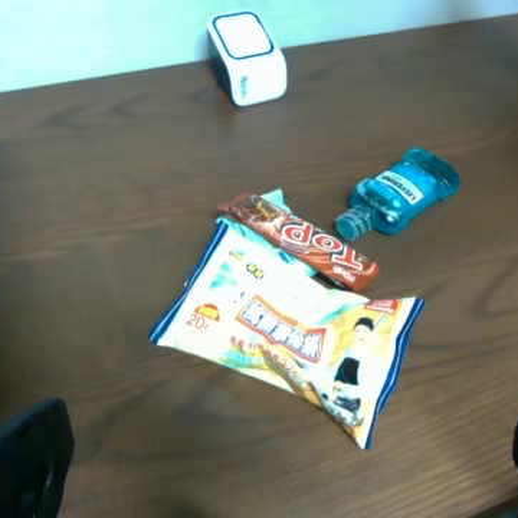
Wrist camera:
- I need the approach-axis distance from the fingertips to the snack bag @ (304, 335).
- 277 millimeters
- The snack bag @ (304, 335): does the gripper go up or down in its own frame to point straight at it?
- down
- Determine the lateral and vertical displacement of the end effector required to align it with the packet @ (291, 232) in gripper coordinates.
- right 1 millimeter, down 116 millimeters
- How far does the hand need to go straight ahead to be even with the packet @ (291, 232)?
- 377 millimeters
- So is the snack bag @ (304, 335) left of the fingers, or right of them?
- right
